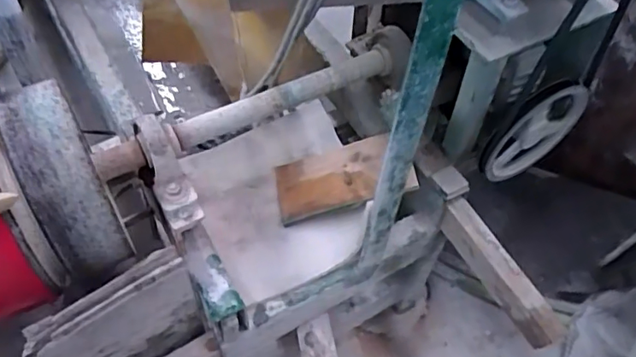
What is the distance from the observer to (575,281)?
137.3cm

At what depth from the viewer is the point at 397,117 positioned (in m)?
0.64

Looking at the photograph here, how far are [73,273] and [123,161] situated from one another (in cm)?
16.9

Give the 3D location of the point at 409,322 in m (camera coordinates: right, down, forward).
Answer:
(0.217, 0.340, 1.304)

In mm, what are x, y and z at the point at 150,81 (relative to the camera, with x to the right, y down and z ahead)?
(-521, -301, 1713)

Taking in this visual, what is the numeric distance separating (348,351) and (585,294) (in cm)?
60.7

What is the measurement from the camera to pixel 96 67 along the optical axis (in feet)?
3.47

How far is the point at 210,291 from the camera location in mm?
805

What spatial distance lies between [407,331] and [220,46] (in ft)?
2.53

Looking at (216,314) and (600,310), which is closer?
(216,314)

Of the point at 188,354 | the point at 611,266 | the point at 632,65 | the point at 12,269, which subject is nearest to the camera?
the point at 12,269

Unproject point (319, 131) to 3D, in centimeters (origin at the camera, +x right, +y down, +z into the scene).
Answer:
(0.2, -9.0, 106.8)

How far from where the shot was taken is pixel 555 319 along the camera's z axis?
2.870 ft

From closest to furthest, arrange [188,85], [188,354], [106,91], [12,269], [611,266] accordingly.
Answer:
[12,269] < [188,354] < [106,91] < [611,266] < [188,85]

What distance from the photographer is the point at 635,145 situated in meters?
1.36

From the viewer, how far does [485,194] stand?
149.1 cm

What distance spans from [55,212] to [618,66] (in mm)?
1141

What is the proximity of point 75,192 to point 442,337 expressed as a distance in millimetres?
937

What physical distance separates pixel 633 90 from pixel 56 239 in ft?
3.97

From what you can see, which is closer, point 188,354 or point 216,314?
point 216,314

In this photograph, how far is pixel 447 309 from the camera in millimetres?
1318

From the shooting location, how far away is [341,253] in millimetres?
937
